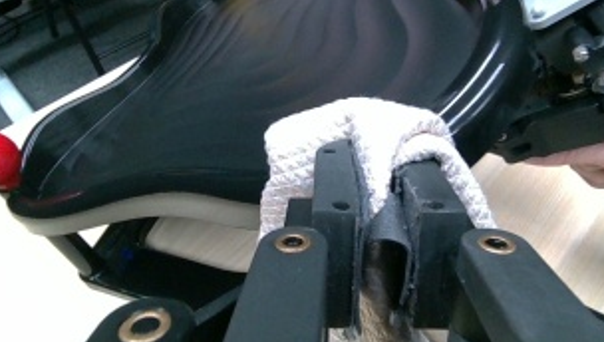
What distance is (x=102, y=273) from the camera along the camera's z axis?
33.1 centimetres

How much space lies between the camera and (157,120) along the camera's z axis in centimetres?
27.1

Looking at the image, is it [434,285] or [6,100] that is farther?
[6,100]

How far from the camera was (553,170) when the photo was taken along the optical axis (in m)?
0.370

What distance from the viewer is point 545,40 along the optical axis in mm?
190

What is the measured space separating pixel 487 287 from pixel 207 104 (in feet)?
0.722

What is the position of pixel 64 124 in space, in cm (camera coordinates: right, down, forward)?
(-15.6, -3.1, 29.2)

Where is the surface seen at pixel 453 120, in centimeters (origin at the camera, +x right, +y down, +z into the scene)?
(4.9, -1.6, 13.4)

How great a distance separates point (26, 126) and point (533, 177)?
50.4 cm

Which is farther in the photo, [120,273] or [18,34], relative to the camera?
[18,34]

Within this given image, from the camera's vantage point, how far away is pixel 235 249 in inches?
13.67

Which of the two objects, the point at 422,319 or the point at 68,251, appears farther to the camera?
the point at 68,251

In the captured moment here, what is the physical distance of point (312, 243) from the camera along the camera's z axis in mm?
71

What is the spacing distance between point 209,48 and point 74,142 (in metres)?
0.110

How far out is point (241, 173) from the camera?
0.192 meters

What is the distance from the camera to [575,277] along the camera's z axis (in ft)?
1.014

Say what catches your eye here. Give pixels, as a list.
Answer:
- white cloth (358, 142)
